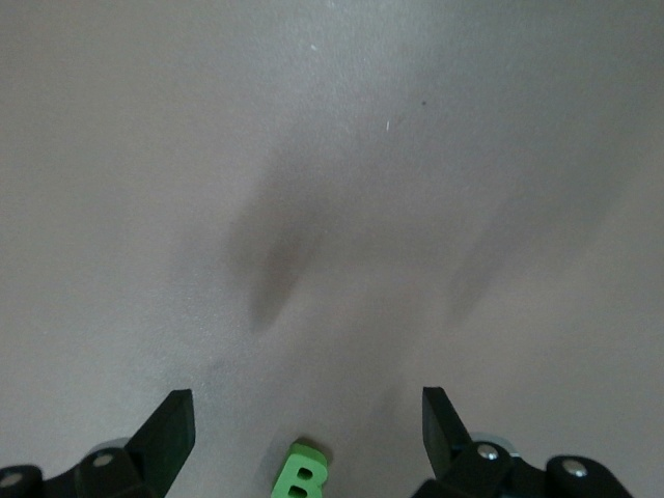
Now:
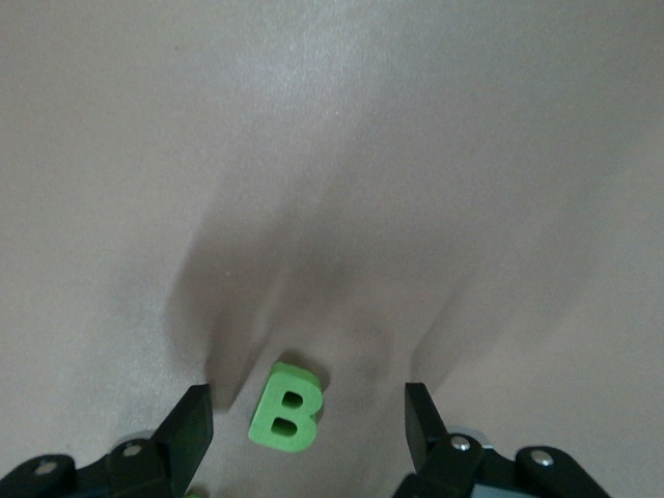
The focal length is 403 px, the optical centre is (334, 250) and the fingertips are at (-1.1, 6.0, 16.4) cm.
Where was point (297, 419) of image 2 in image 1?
[307, 487]
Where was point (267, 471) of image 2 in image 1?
out of view
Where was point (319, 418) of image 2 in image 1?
[324, 486]
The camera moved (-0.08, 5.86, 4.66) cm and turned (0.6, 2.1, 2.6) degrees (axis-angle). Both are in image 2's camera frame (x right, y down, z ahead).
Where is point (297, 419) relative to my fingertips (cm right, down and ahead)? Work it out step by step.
In image 1: (307, 487)
Lens distortion: small
With the camera's turn undone = (307, 487) rotated by (-0.6, -2.1, -2.6) degrees = (303, 495)
Parallax in y = 495 − 419 = 76 px
Pixels from centre = 495 − 250 = 245 px
Depth = (focal length × move down − pixels from centre × move ahead) / parallax = (403 × 5.86 − 245 × 4.66) / 76 = (2361.58 − 1141.7) / 76 = 1219.88 / 76 = 16.1 cm
Right of the camera = (x − centre x) × depth / focal length = (297 − 334) × 16.1 / 403 = -1.5 cm
Down from the camera = (y − centre y) × depth / focal length = (419 − 250) × 16.1 / 403 = 6.8 cm
Offset = (right, down, depth) − fingertips = (-1.5, 6.8, 16.1) − (-1.1, 6.0, 16.4) = (-0.4, 0.8, -0.3) cm
Is that point where the fingertips would close? yes
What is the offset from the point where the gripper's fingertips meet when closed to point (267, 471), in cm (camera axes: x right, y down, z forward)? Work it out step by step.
In image 1: out of view, so can't triangulate
Estimated depth ≈ 16.5 cm
Right of the camera = (x − centre x) × depth / focal length = (267 − 334) × 16.5 / 403 = -2.7 cm
Down from the camera = (y − centre y) × depth / focal length = (471 − 250) × 16.5 / 403 = 9.0 cm
Offset = (right, down, depth) − fingertips = (-2.7, 9.0, 16.5) − (-1.1, 6.0, 16.4) = (-1.6, 3.0, 0.1) cm
Is that point where the fingertips would close? no
